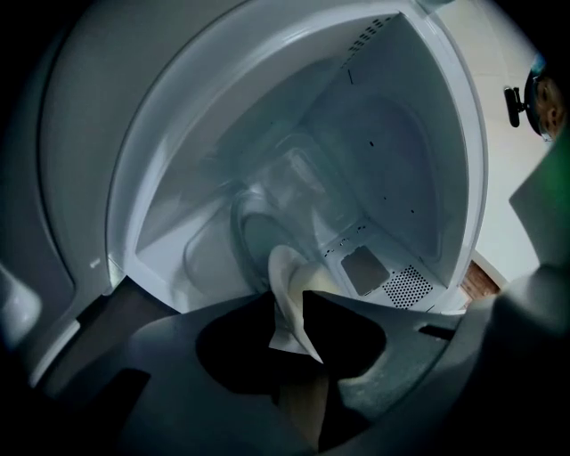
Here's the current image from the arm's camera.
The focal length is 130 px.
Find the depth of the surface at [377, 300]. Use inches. ~7.4 inches
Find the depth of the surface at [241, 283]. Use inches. ~4.4 inches
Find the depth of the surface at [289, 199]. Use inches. ~12.6 inches
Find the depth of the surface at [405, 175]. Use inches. ~5.1 inches
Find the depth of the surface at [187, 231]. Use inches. ~3.8 inches
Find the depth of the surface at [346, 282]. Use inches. ~10.1 inches
